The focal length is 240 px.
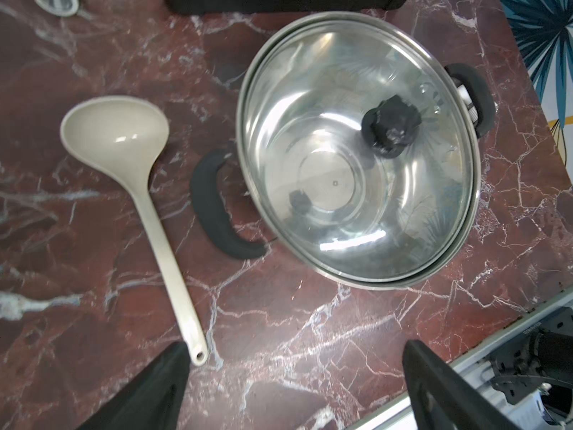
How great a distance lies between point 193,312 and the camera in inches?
10.54

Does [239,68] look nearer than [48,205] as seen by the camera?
No

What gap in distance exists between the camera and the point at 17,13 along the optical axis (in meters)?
0.284

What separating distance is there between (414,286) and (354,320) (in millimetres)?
108

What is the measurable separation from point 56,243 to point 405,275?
0.353 meters

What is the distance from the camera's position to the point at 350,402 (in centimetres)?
30.1

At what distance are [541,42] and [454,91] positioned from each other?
19.89 inches

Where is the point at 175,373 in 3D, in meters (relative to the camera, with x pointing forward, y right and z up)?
(0.086, -0.038, -0.052)

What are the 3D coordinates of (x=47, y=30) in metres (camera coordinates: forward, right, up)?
(0.289, -0.276, 0.200)

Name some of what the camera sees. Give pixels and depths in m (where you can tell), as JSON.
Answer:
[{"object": "spoon", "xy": [160, 239], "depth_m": 0.271}, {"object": "glass lid", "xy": [323, 111]}]

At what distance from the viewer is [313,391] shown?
0.962 ft

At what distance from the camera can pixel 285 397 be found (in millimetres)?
286

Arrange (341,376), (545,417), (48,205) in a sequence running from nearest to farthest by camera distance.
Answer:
1. (48,205)
2. (341,376)
3. (545,417)

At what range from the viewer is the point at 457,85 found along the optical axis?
27.7 cm

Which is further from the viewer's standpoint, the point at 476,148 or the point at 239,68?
the point at 239,68

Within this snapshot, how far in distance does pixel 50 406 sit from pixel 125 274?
124 mm

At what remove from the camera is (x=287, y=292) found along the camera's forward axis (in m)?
0.305

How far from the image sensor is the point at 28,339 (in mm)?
242
